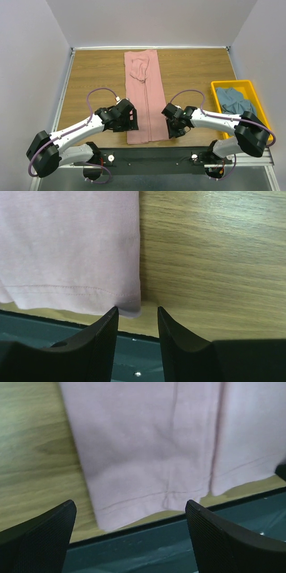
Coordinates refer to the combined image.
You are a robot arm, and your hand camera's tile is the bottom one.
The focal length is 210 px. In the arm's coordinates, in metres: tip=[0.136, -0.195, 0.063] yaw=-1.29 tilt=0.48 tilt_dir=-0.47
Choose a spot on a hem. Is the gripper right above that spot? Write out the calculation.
Hem: at (140, 507)
Where the gripper would land: (112, 473)
Offset right in the image ~ 0.027 m
Offset up in the image ~ -0.046 m
Image right, in the arm's axes = (cos(yaw), sin(yaw)) = (cos(-1.29), sin(-1.29)) = (0.277, -0.961)
Image up, in the arm's axes = (-sin(yaw), cos(yaw)) = (0.961, 0.277)
Move = offset right * image right + offset up * image up = 0.027 * (0.277, -0.961) + (-0.046) * (0.961, 0.277) = (-0.037, -0.039) m
New position = tip + move = (0.136, -0.195) + (-0.037, -0.039) = (0.099, -0.234) m
Length of the move = sqrt((-0.037)**2 + (-0.039)**2) = 0.054 m
Lined up (within 0.02 m)? 0.054 >= 0.02, so no
